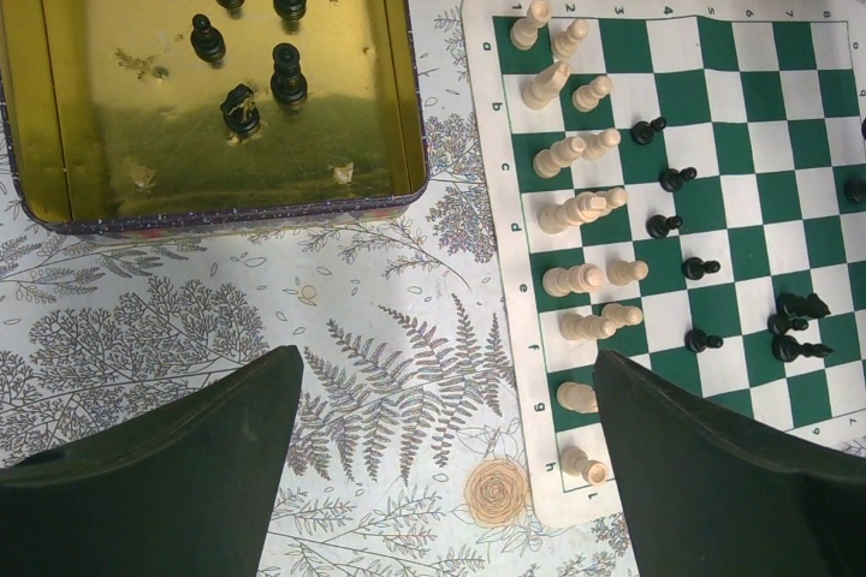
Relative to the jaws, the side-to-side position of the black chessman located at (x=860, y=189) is 12in right.
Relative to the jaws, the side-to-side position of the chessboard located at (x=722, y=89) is 7in right.
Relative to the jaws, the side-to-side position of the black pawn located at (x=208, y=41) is 5in left.
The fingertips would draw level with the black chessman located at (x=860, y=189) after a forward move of 9in.
